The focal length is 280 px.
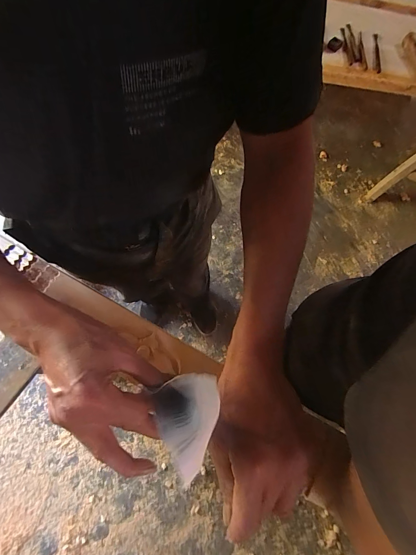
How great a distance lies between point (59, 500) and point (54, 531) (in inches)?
4.23

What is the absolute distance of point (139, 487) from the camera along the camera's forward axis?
1.183 m

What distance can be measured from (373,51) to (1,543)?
264.7cm

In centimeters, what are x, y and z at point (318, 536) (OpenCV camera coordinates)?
(45.5, 106.8, 116.5)

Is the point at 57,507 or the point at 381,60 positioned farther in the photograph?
the point at 381,60

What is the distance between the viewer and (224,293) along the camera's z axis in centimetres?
147.3

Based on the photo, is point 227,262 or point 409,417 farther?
point 227,262

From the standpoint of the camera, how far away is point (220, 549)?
1138 mm

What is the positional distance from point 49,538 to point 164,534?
0.461 metres

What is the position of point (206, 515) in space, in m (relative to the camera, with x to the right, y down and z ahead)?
(-0.006, 0.974, 1.157)

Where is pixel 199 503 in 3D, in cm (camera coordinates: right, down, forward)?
(-3.6, 93.7, 117.1)

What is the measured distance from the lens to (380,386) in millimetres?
200

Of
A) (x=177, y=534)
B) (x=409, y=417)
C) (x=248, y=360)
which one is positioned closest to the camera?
(x=409, y=417)

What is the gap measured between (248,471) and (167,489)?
124.2cm

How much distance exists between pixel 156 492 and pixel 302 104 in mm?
1435

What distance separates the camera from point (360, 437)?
0.656 feet

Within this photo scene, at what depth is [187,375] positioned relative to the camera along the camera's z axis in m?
0.244

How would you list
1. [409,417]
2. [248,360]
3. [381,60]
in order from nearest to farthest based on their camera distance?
[409,417] < [248,360] < [381,60]

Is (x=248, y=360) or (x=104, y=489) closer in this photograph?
(x=248, y=360)

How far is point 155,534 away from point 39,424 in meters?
0.670

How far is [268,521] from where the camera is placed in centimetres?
116.8

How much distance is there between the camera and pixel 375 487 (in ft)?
0.586

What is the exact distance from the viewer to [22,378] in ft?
2.601
